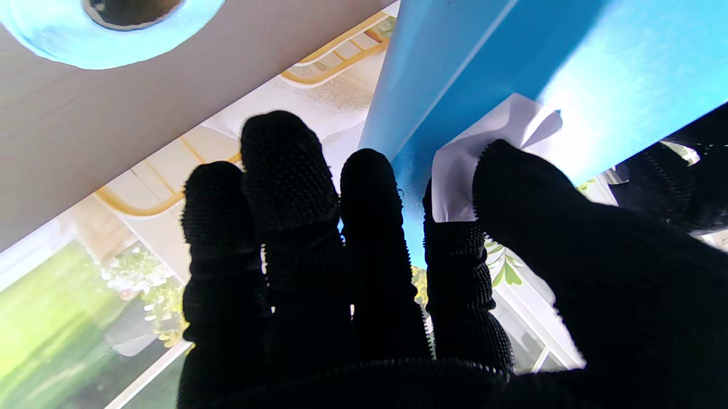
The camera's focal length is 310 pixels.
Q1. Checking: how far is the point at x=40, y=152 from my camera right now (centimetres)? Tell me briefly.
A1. About 25.4 centimetres.

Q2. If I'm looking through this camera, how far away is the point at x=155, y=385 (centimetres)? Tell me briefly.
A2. The camera is 36.9 centimetres from the point at x=155, y=385.

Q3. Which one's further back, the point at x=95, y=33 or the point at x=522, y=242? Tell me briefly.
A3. The point at x=95, y=33, I'd say.

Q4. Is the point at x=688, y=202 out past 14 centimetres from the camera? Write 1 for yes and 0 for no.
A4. 0

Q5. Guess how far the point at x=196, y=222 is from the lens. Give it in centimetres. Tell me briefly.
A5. Roughly 8.6 centimetres.

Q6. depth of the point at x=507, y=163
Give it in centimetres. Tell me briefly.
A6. It's roughly 7.5 centimetres from the lens.

